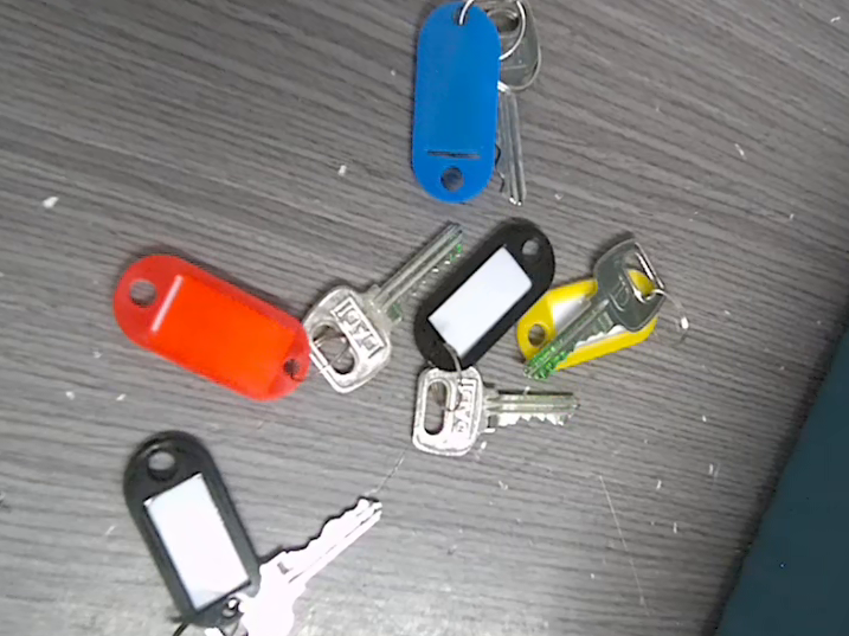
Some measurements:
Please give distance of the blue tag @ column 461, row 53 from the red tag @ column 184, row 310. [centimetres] Around 9.4 centimetres
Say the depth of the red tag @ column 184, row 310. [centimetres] Around 19.3 centimetres
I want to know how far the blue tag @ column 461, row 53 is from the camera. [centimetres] Around 21.0 centimetres
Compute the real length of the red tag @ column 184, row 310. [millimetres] Around 49 millimetres
